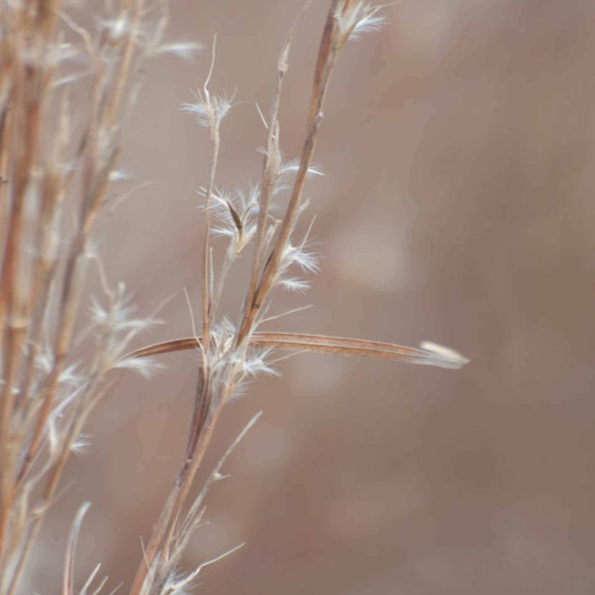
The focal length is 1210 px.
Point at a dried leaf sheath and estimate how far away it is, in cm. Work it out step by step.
Location: (323, 347)
Edges: (128, 354), (466, 358)
Size in pixels = √((466 - 128)² + (358 - 354)²) = 338 px
Physical size ≈ 6.0 cm
Depth = focal length · physical size / size in pixels = 1210 · 6.0 / 338 = 21.5 cm
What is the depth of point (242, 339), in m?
0.201
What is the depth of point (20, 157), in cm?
17.0
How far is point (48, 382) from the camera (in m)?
0.181
